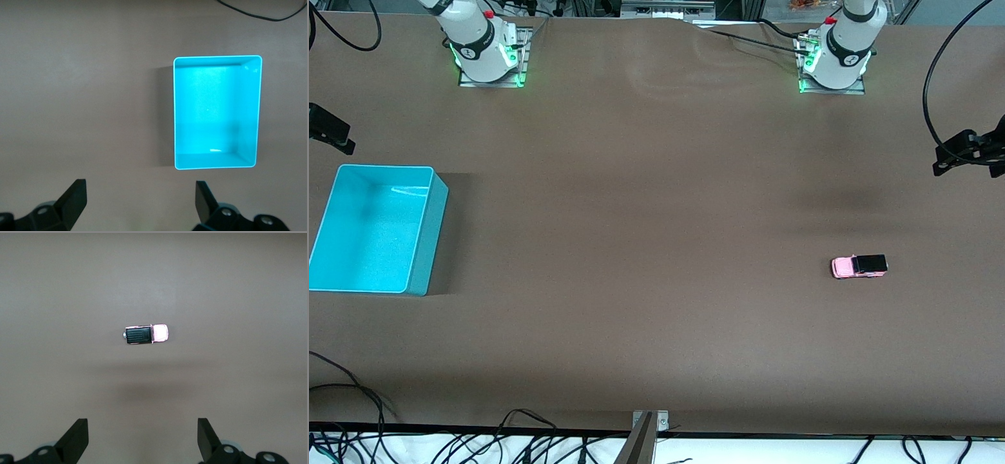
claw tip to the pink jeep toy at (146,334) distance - 387 mm
